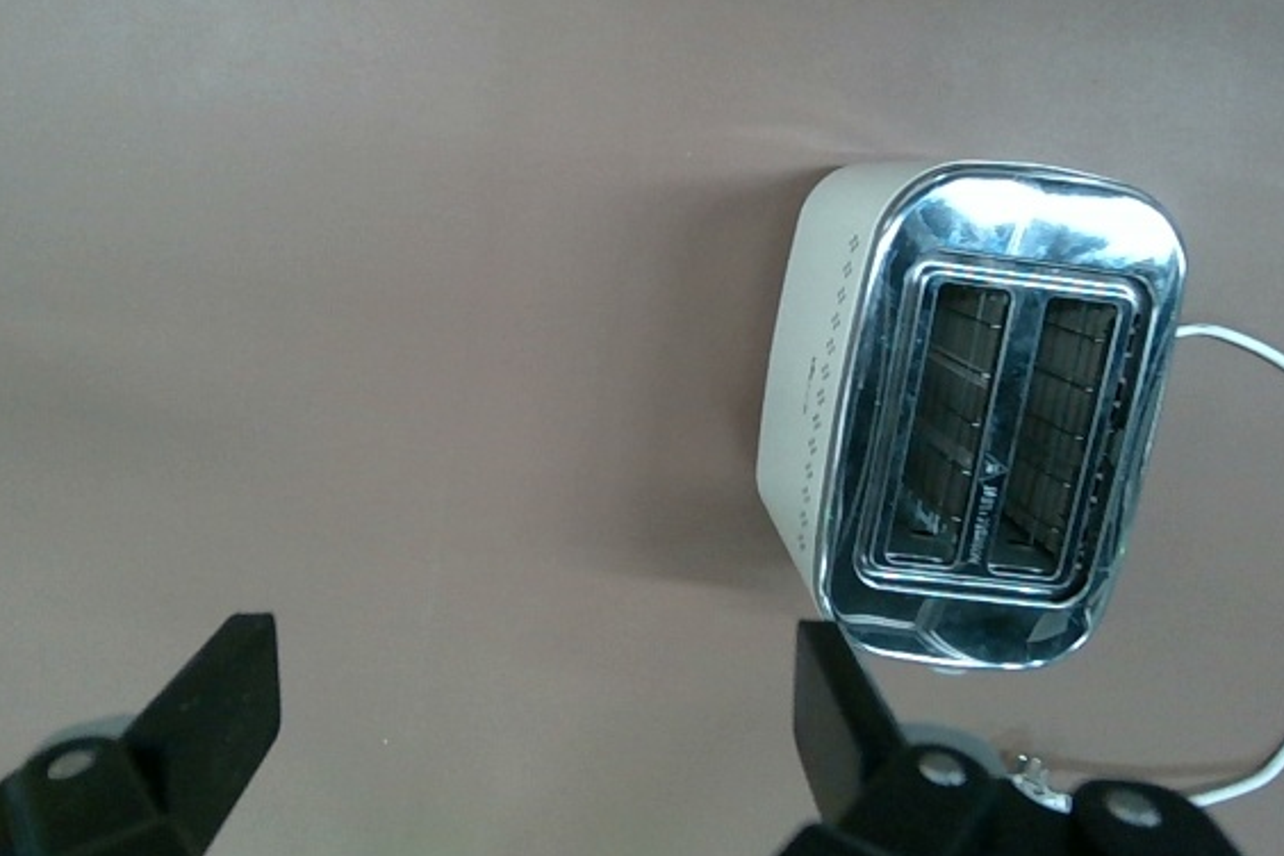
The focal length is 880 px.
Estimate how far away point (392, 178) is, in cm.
56.7
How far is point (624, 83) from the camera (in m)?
0.560
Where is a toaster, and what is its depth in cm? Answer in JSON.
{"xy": [977, 313], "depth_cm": 42.5}
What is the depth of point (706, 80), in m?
0.561
